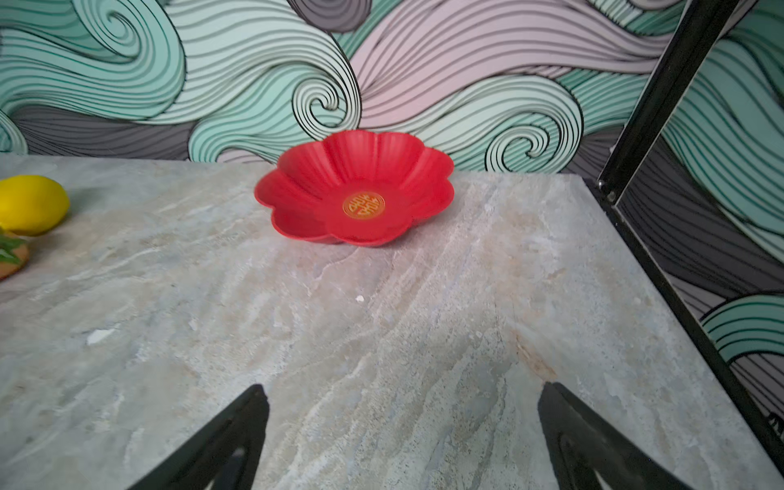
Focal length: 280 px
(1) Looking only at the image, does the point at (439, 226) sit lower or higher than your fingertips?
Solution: higher
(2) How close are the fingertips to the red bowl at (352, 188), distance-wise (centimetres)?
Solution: 36.8 centimetres
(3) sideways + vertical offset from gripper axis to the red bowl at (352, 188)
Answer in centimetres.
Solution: left: 7.6 centimetres, down: 3.3 centimetres
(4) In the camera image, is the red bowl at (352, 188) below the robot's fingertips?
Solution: no
